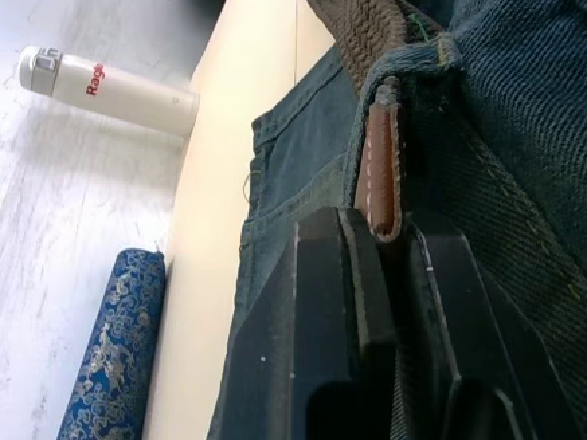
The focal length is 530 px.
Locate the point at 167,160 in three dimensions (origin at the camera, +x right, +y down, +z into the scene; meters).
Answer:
(-0.174, -0.083, 0.739)

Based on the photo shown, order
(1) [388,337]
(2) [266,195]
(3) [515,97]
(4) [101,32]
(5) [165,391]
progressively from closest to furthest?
(1) [388,337] → (3) [515,97] → (2) [266,195] → (5) [165,391] → (4) [101,32]

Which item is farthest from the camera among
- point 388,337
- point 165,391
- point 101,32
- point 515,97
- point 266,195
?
point 101,32

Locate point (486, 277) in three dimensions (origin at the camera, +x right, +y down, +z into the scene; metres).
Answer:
(0.026, 0.008, 0.069)

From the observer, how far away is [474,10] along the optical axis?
10.9 cm

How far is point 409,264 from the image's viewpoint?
0.248ft

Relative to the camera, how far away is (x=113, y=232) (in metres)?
0.67

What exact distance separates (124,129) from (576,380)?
0.73 metres

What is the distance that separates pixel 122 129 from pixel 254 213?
1.481 feet

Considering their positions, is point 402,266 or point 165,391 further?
point 165,391

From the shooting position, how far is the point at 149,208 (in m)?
0.70

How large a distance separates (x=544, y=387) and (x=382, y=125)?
0.170 ft

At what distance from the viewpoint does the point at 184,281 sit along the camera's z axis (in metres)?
0.52

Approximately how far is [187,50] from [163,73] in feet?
0.22

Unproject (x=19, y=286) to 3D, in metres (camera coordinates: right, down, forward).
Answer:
(-0.303, 0.073, 0.599)

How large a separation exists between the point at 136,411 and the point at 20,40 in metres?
0.54

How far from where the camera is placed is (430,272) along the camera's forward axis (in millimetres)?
69

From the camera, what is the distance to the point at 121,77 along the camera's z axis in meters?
0.68

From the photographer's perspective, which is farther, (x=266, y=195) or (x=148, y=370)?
(x=148, y=370)

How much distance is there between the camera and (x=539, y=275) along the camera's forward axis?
0.09 metres

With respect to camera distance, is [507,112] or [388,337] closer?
[388,337]

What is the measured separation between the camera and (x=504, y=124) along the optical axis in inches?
3.88

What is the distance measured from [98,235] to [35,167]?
4.68 inches
